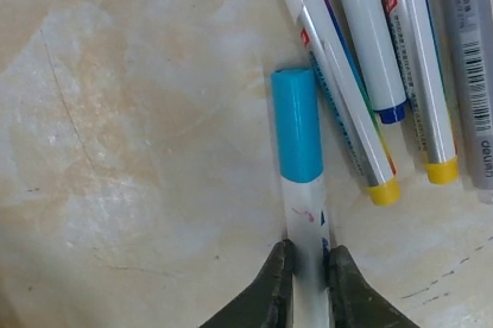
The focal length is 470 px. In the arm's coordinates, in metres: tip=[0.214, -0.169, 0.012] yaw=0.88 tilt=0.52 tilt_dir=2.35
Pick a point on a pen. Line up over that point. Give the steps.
Pen: at (303, 209)
Spot straight below the gripper: (313, 252)
Gap right in the image ≈ -0.003 m
Gap up in the image ≈ 0.018 m
Image right, in the arm's axes = (cos(yaw), sin(yaw)) = (cos(0.88), sin(0.88)) = (0.637, 0.771)
Image up, in the arm's axes = (-sin(yaw), cos(yaw)) = (-0.771, 0.637)
Move = gap right · image right + gap up · image up = -0.003 · (0.637, 0.771) + 0.018 · (-0.771, 0.637) = (-0.016, 0.009) m
Target = tip + move = (0.214, -0.169) + (-0.016, 0.009) = (0.198, -0.160) m
Distance to move = √((-0.016)² + 0.009²) = 0.018 m
Lined up before moving (within 0.02 m)? 0.018 < 0.02, so yes
